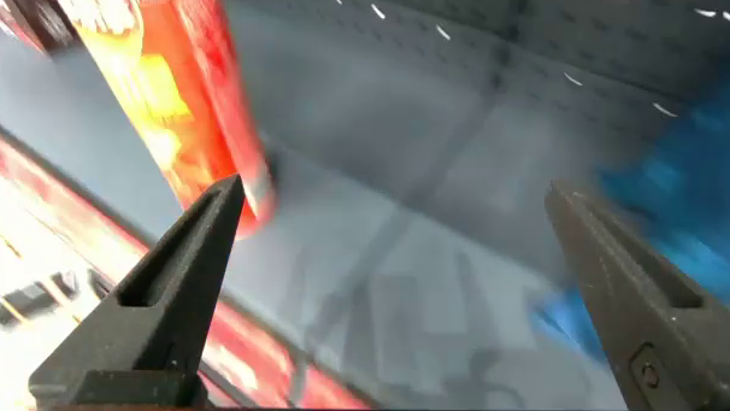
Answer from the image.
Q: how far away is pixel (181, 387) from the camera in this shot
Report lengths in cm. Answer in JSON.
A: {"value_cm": 6.1}
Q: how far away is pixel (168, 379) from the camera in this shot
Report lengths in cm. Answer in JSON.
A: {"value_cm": 6.1}
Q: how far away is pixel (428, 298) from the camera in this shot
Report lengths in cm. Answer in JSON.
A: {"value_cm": 26.3}
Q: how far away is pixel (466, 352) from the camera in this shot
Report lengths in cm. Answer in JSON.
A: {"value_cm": 24.1}
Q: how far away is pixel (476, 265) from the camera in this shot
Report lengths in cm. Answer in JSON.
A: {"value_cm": 27.9}
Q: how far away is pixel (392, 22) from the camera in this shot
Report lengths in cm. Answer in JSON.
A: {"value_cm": 39.3}
